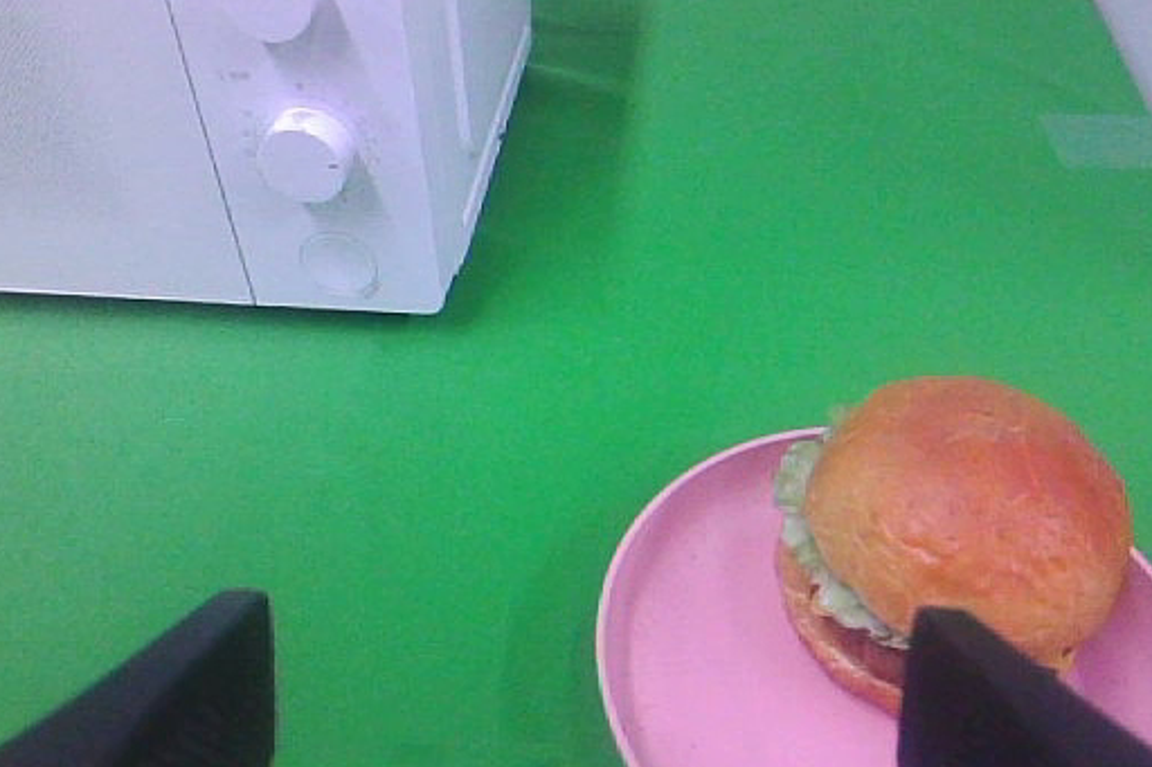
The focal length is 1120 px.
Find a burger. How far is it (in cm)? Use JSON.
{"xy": [959, 527], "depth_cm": 32.6}
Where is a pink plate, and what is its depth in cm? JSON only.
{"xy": [723, 729], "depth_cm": 38.7}
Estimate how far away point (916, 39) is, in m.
0.755
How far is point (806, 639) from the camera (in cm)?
38.7
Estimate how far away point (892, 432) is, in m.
0.350
